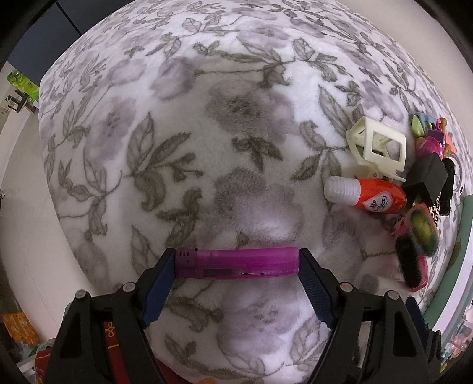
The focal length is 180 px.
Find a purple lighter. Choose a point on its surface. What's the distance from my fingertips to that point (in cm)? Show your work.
Where the fingertips would meet: at (235, 250), depth ≈ 13.1 cm
Purple lighter: at (266, 261), depth ≈ 10.3 cm
Ahead = object depth − fingertip depth = 10.3 − 13.1 = -2.8 cm
Right of the fingertips ≈ 1.9 cm
Down from the fingertips ≈ 0.0 cm
Total distance = √(ahead² + right² + down²) = √((-2.8)² + 1.9² + 0.0²) = 3.4 cm
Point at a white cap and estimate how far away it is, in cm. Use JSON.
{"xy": [339, 190], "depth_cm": 10.6}
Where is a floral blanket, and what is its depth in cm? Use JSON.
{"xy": [196, 124], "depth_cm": 12.5}
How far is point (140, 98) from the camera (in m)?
0.130
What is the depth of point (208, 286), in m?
0.113
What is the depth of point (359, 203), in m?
0.104
